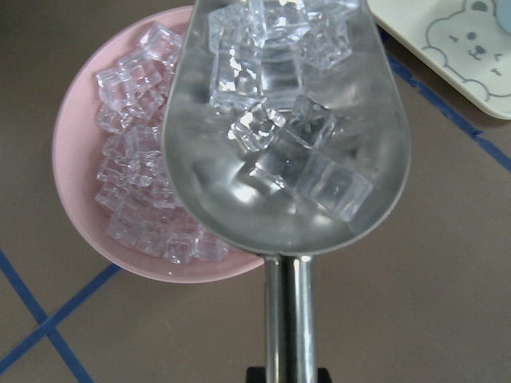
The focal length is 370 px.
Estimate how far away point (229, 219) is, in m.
0.140
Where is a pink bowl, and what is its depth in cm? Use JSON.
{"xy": [78, 140], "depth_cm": 28.3}
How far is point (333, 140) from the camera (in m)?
0.157
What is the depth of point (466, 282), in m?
0.310
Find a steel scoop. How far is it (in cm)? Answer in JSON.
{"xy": [279, 227], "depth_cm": 13.9}
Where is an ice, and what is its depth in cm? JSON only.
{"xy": [339, 189], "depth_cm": 14.6}
